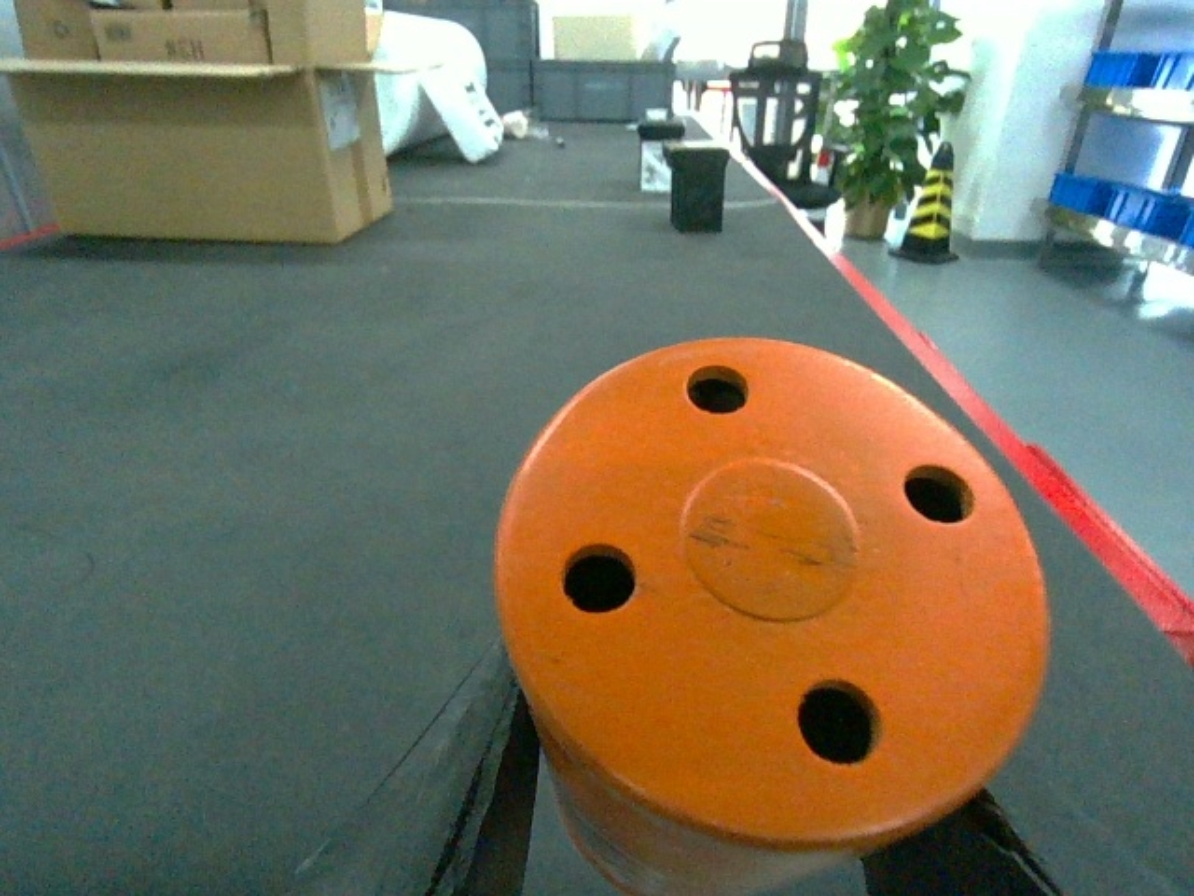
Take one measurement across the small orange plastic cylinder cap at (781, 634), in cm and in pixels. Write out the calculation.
Actual span ≈ 4.8 cm
Edges: (686, 343), (855, 856)
Span in the image = √((855 − 686)² + (856 − 343)²) = 540 px
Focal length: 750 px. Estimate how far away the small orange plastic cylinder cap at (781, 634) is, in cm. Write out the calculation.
Depth = focal length × actual span / span in the image = 750 × 4.8 / 540 = 6.7 cm
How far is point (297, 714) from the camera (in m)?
0.370
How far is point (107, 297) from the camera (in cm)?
93.4
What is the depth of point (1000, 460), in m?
0.587
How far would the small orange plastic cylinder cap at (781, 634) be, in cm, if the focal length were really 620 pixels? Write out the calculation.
Depth = focal length × actual span / span in the image = 620 × 4.8 / 540 = 5.5 cm
